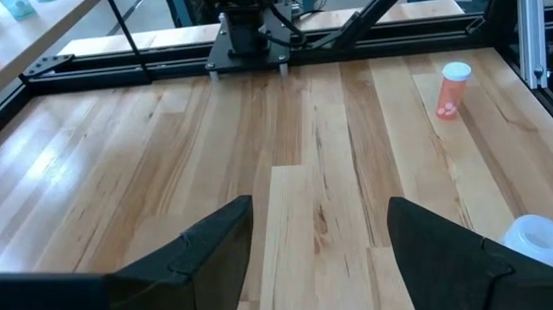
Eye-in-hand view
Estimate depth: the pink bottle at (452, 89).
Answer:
0.356 m
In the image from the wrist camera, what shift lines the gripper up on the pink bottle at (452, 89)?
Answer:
0.162 m right, then 0.005 m up
